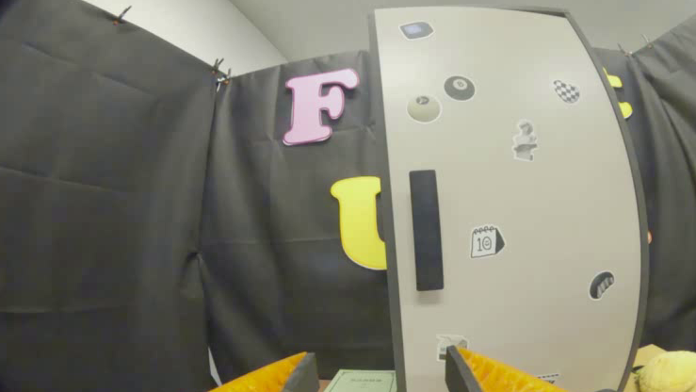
need distance the spot at x=325, y=305 to the cabinet door seen at x=515, y=228
Measure in cm. Tell me briefly.
approx 73.2 centimeters

Give an estimate of the distance between the spot at x=612, y=225 and the spot at x=401, y=253. Measure in cm. Tell me briefly.
approx 32.4 centimeters

How far does the spot at x=515, y=334 sit from the spot at x=228, y=371? Measure in cm. Tell me briefly.
About 111.5 centimeters, straight-line.

If I'm looking through this camera, how far away is the spot at x=515, y=334? Measure in cm. Answer in a sentence.
That's 32.8 centimeters.

Next, the distance between the spot at x=616, y=68 and the spot at x=285, y=66. Measure in cm. Tell me briefly.
145.7 centimeters

what is the distance from camera to the spot at x=285, y=66 minus the distance to the spot at x=612, y=225
Measure in cm. Tell me briefly.
Close to 90.9 centimeters.

Need depth of the cabinet door seen at x=515, y=228 from the camera. Measure in cm. Answer in a sentence.
The depth is 35.6 centimeters.

